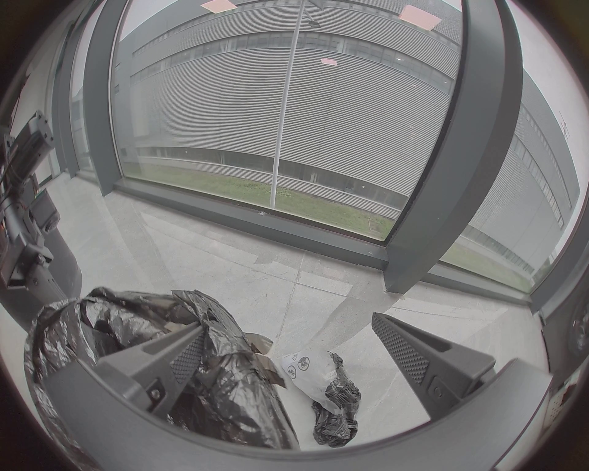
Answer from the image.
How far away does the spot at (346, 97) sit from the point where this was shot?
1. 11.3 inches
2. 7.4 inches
1. 11.3 inches
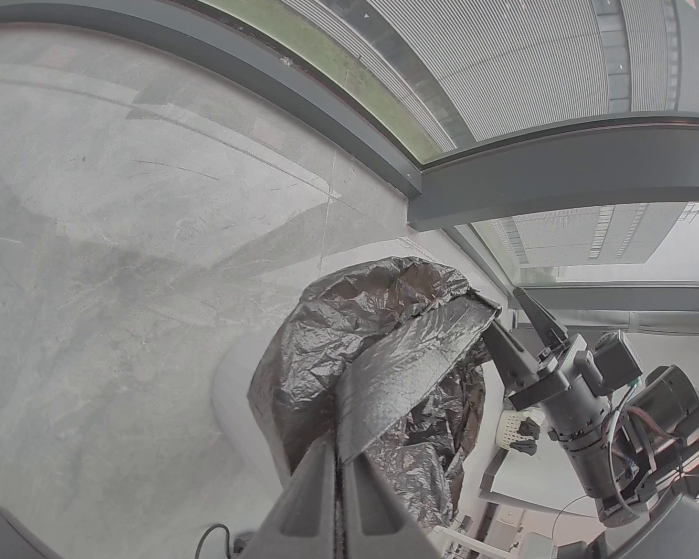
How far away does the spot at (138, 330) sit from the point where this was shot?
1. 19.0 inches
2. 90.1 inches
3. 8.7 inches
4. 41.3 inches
3. 8.7 inches
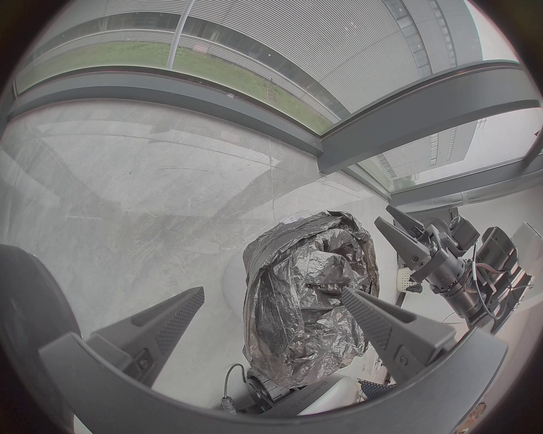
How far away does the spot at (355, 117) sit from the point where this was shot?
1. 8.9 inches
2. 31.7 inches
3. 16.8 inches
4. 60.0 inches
3. 16.8 inches
